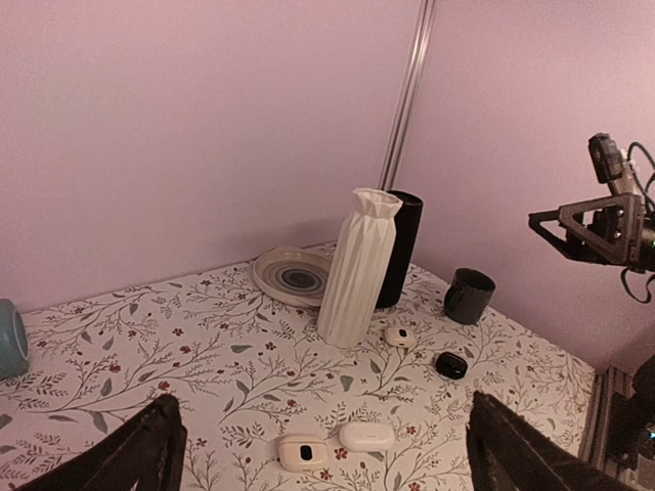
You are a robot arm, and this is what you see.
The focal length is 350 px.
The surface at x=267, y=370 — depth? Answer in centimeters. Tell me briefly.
Depth: 45.5 cm.
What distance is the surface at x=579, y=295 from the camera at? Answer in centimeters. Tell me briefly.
The surface at x=579, y=295 sits about 62.5 cm away.
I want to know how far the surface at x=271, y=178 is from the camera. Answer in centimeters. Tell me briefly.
Depth: 68.1 cm.
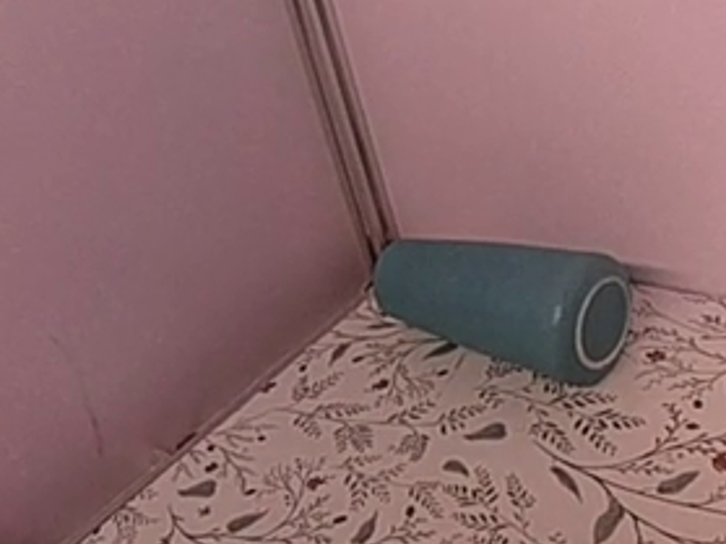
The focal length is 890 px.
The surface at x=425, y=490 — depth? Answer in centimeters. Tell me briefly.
Depth: 60.6 cm.
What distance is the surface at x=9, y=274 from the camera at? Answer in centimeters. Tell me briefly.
The surface at x=9, y=274 sits about 65.6 cm away.
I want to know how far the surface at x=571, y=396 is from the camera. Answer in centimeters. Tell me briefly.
Depth: 64.2 cm.
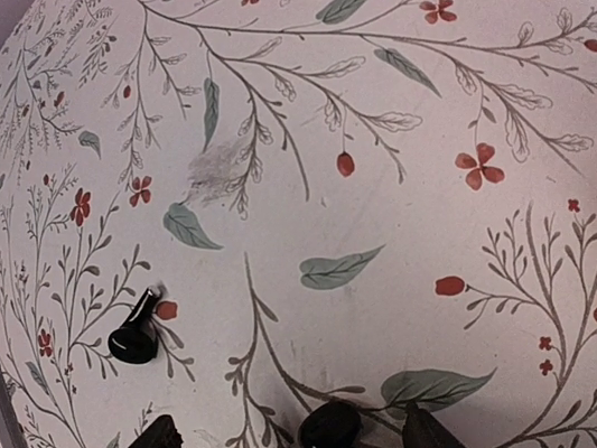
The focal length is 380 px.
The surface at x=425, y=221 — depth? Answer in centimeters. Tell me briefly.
Depth: 10.6 cm.
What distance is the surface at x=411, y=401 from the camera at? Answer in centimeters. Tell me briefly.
The surface at x=411, y=401 sits about 9.6 cm away.
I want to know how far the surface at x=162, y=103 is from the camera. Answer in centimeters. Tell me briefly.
Depth: 16.3 cm.
